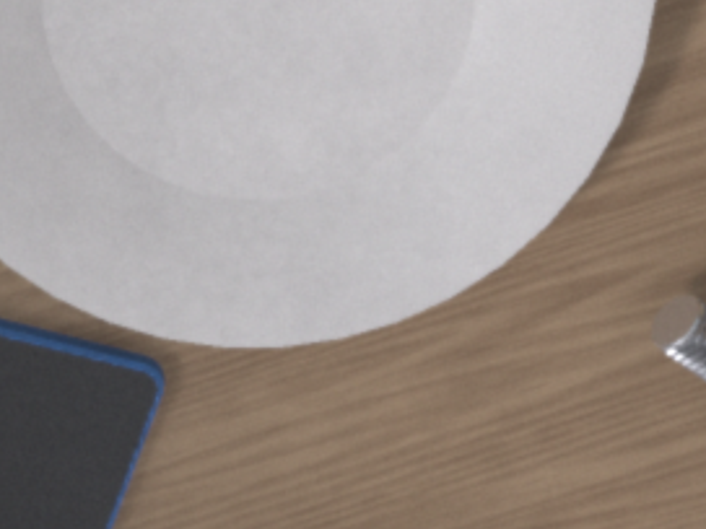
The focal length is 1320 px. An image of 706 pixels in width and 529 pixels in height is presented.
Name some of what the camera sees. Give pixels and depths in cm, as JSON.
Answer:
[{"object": "phone", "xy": [19, 486], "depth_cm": 44.6}]

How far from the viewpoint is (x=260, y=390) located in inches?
17.50

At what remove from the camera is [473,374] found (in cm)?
44.9

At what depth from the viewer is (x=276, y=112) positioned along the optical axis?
38.6 centimetres

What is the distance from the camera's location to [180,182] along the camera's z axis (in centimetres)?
39.5

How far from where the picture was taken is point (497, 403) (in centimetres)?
45.7

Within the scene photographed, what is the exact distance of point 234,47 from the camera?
374 millimetres
